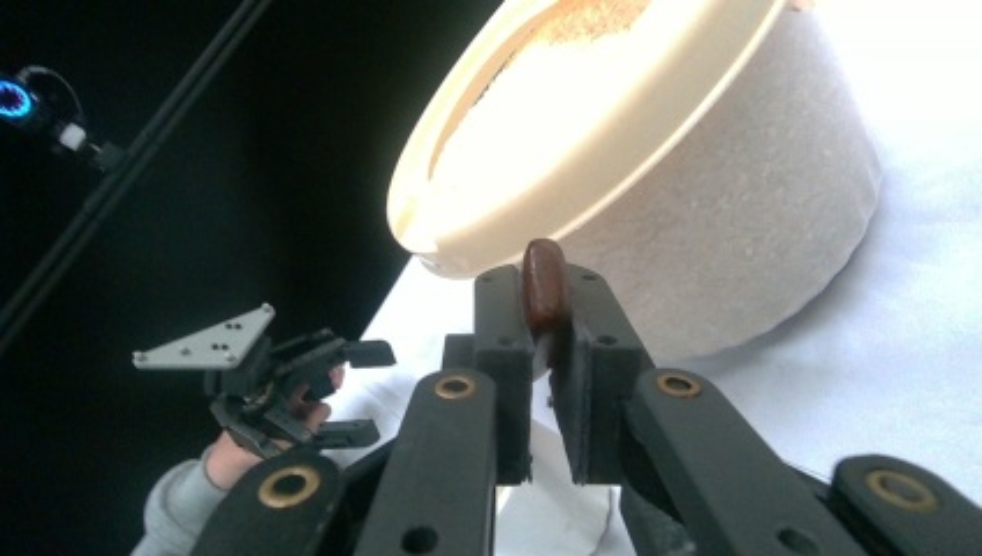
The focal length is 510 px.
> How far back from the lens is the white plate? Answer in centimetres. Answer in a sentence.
The camera is separated from the white plate by 14.3 cm.
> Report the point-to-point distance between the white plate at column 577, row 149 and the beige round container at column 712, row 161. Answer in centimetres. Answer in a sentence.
The straight-line distance between the white plate at column 577, row 149 and the beige round container at column 712, row 161 is 4.6 cm.
